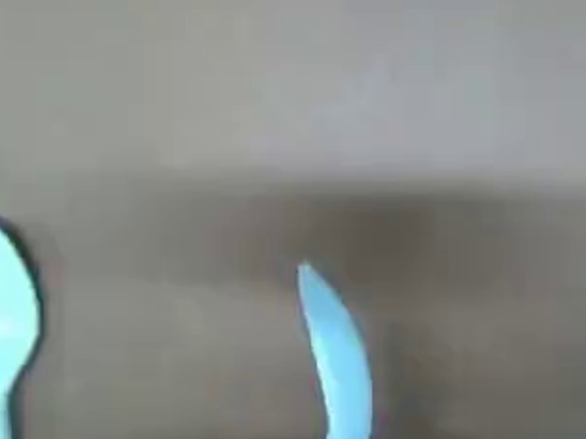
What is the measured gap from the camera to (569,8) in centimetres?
20.2

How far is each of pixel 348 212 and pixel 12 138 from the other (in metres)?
0.102

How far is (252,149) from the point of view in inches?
8.65

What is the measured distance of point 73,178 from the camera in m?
0.229

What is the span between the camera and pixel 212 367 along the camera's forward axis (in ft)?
0.741

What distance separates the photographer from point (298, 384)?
222mm

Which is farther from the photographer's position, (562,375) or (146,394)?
(146,394)

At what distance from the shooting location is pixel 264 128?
219 mm

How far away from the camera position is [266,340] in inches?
8.76

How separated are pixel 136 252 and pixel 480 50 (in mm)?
116

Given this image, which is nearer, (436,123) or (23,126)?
(436,123)

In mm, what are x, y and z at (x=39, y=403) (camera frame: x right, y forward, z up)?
(-79, 236, -58)

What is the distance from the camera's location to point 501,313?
210mm

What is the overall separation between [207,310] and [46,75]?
0.082 metres

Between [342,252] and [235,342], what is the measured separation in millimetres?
43

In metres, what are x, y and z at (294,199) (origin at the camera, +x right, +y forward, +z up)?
(0.001, 0.218, 0.005)

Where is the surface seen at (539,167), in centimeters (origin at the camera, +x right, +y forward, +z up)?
(7.0, 20.6, 1.5)

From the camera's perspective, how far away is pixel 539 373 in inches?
8.24

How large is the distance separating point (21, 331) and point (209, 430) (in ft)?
0.208

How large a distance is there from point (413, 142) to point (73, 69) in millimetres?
101
